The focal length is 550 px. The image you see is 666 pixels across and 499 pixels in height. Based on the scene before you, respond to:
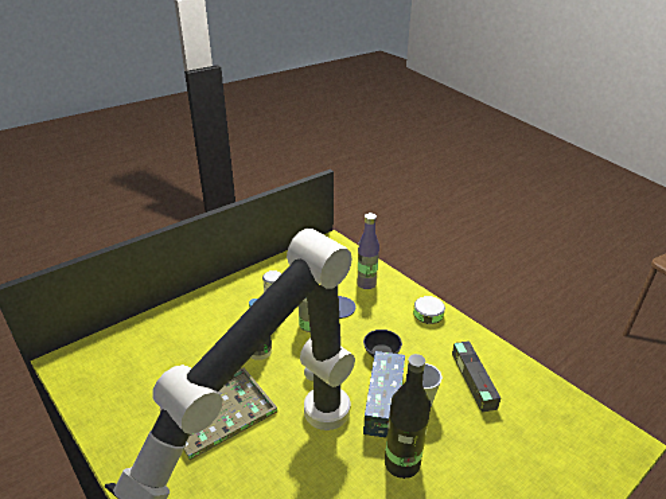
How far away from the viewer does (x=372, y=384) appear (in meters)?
1.225

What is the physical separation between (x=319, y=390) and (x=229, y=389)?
25.1cm

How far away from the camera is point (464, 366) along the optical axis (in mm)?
1313

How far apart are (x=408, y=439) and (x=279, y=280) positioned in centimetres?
39.4

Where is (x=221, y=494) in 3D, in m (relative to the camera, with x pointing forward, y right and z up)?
(1.073, -0.219, -0.480)

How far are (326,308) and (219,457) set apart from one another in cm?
41.2

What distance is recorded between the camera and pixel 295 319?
1503mm

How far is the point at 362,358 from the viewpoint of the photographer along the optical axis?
4.533ft

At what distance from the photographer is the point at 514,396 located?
1281mm

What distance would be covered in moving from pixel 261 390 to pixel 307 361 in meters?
0.204

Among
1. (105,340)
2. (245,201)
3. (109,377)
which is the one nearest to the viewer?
(109,377)

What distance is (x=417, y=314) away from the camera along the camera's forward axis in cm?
148.9

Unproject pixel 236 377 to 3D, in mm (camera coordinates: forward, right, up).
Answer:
(1323, -232, -307)

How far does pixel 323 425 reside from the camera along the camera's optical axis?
1187mm

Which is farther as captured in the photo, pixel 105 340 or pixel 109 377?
pixel 105 340

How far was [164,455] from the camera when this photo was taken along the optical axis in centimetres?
88.5

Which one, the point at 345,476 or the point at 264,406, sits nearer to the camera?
the point at 345,476

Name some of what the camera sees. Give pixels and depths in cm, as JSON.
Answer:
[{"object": "bowl", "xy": [382, 342], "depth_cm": 141.9}, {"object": "box", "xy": [382, 392], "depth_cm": 120.5}, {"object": "can", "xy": [428, 310], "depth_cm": 148.6}, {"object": "bottle", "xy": [408, 423], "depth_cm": 100.3}]
